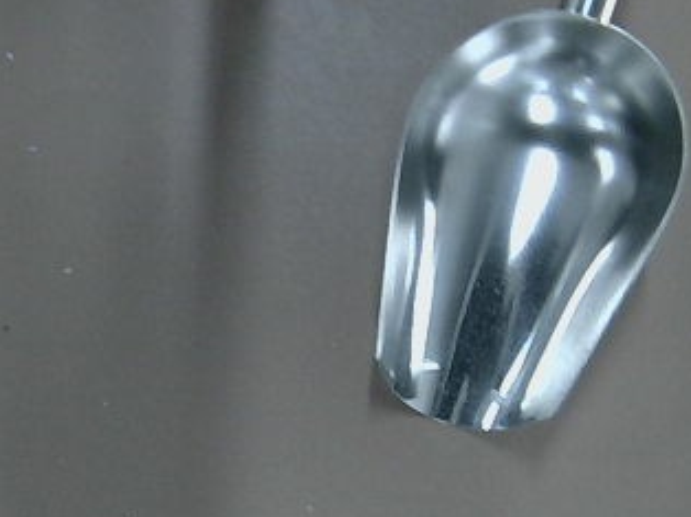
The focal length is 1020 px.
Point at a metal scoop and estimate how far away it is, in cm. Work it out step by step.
Pixel: (542, 155)
Edges: (411, 116), (679, 179)
Size in the image = √((679 − 411)² + (179 − 116)²) = 275 px
Actual size ≈ 9.6 cm
Depth = focal length × actual size ÷ size in the image = 1020 × 9.6 ÷ 275 = 35.6 cm
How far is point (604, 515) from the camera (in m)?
0.386
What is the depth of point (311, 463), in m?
0.394
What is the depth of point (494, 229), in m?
0.371
